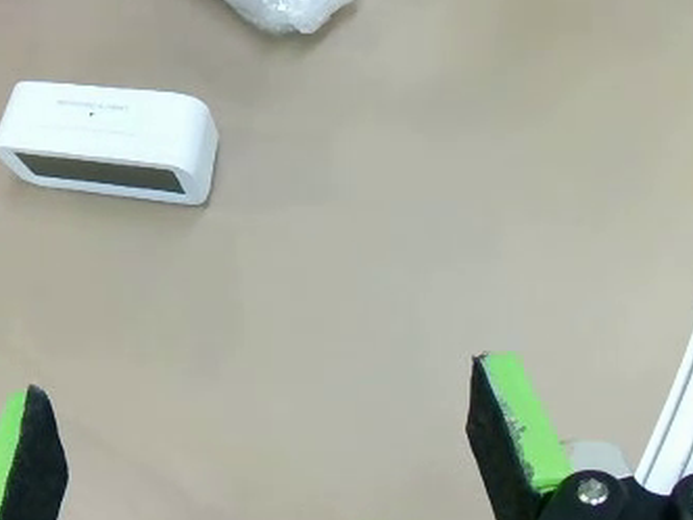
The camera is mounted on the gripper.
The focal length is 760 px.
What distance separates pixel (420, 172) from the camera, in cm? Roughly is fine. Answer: Roughly 50 cm from the viewpoint.
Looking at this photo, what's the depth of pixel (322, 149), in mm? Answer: Estimated at 501 mm.
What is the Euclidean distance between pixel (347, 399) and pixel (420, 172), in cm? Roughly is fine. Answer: Somewhere around 15 cm.
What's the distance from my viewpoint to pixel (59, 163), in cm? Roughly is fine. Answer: About 45 cm from the camera.
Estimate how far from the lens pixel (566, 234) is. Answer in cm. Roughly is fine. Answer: Roughly 49 cm.
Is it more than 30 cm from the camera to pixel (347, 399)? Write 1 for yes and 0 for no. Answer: 1
